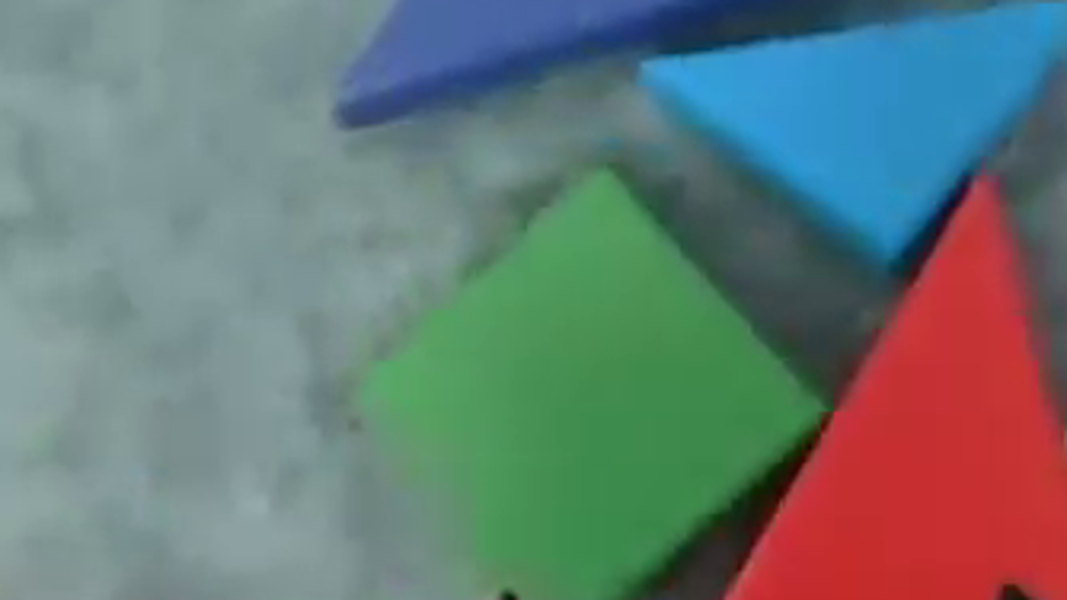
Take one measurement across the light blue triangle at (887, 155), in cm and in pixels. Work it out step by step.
Actual span ≈ 2.4 cm
Opposite edges: (866, 26), (905, 259)
Span in pixels = √((905 − 866)² + (259 − 26)²) = 236 px
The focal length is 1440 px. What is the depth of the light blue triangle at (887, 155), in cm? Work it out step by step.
Distance = focal length × actual span / span in pixels = 1440 × 2.4 / 236 = 14.6 cm
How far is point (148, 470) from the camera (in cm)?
16.0
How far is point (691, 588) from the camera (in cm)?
15.6
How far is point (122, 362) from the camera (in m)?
0.161
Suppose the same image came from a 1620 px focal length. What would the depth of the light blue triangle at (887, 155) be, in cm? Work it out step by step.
Distance = focal length × actual span / span in pixels = 1620 × 2.4 / 236 = 16.5 cm
